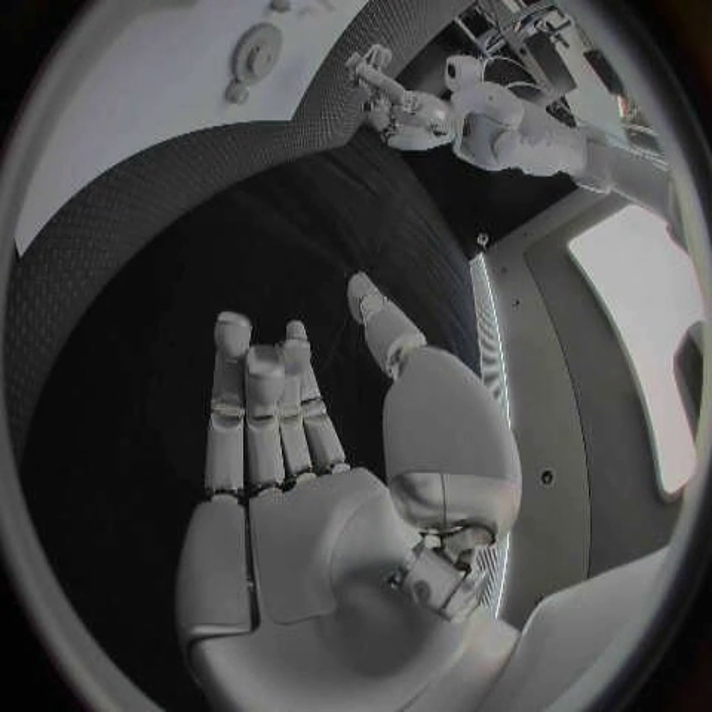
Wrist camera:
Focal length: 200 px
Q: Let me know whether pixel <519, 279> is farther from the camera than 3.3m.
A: no
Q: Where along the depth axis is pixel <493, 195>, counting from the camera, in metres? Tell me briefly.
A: From the viewpoint of this photo, pixel <493, 195> is 2.05m away.
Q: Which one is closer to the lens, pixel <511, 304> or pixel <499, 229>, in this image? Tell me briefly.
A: Between pixel <511, 304> and pixel <499, 229>, the one that comes first in depth is pixel <511, 304>.
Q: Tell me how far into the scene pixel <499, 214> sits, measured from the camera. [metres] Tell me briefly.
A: In this image, the depth of pixel <499, 214> is roughly 2.18m.
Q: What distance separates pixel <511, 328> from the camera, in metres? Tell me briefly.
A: Seen from the camera, pixel <511, 328> lies at a depth of 1.90m.
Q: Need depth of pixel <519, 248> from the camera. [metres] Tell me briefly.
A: Pixel <519, 248> appears at a camera distance of 2.01m.
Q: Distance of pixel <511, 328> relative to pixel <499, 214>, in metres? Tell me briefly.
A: The actual distance between pixel <499, 214> and pixel <511, 328> is close to 1.46m.
